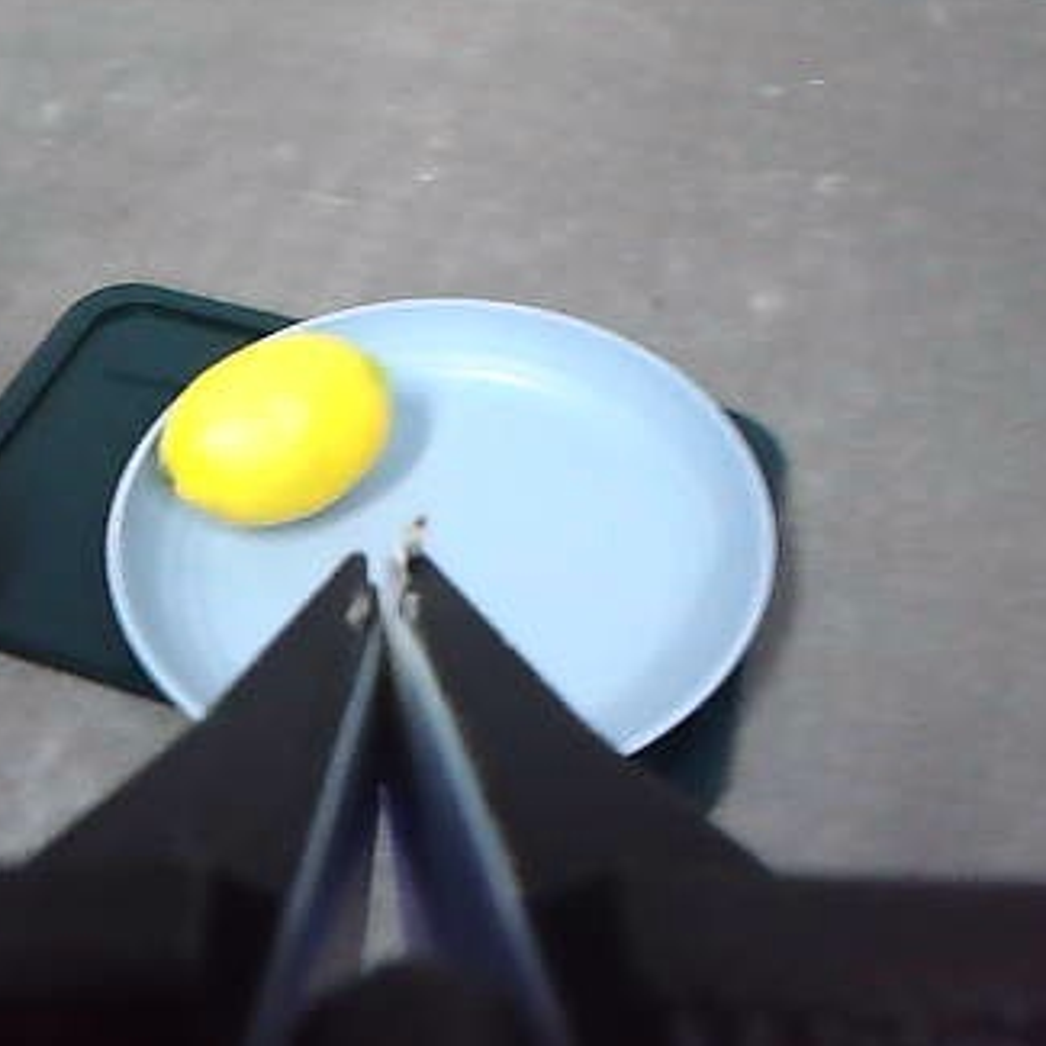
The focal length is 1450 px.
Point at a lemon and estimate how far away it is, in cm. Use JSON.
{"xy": [271, 436], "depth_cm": 43.6}
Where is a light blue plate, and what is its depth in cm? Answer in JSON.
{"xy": [587, 490], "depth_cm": 47.2}
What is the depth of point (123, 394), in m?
0.52
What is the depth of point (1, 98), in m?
0.68
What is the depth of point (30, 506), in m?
0.48
